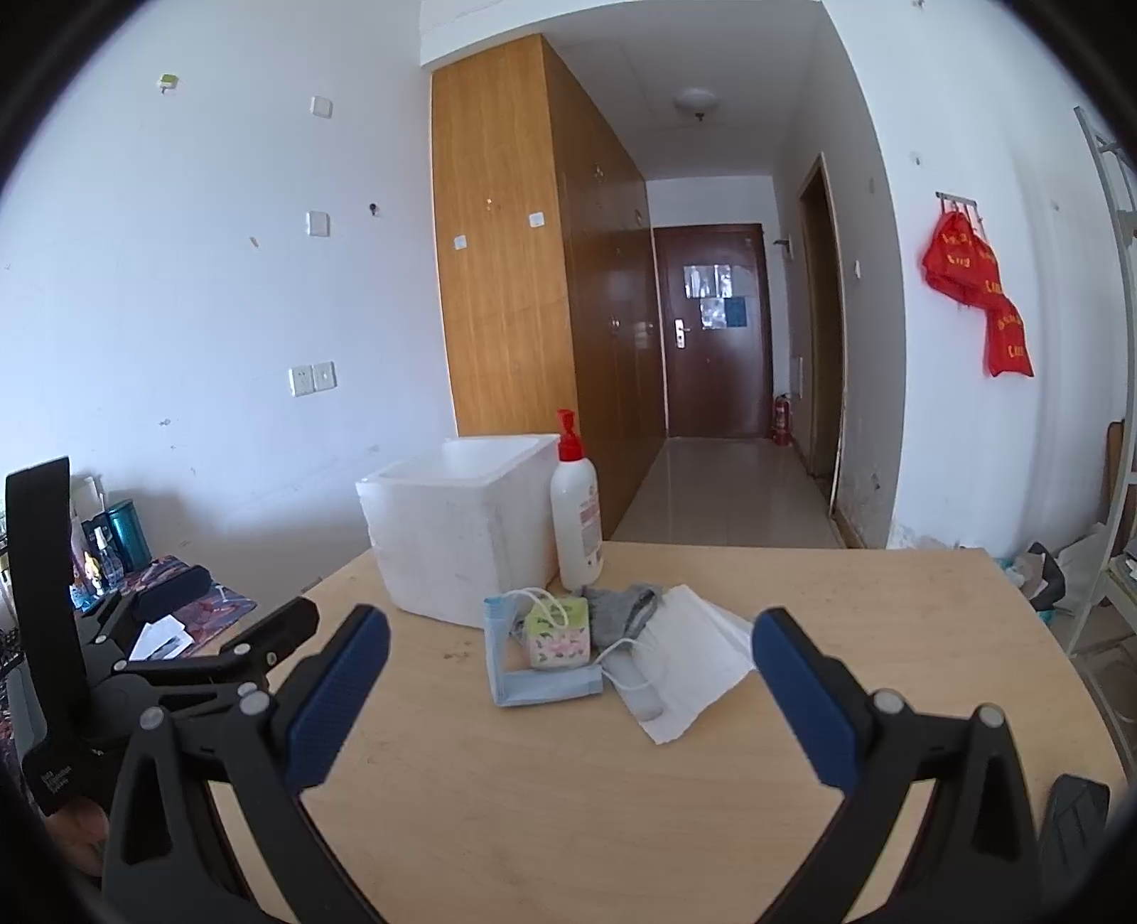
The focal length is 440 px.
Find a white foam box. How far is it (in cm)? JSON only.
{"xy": [455, 527], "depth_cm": 38.5}
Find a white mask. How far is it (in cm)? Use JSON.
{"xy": [693, 651], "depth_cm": 31.7}
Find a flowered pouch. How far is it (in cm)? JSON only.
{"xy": [560, 633], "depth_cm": 37.6}
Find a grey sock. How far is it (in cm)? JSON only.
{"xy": [622, 612], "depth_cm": 38.3}
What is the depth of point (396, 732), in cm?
29.0
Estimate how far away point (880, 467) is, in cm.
144.4
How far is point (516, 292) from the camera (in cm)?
161.6
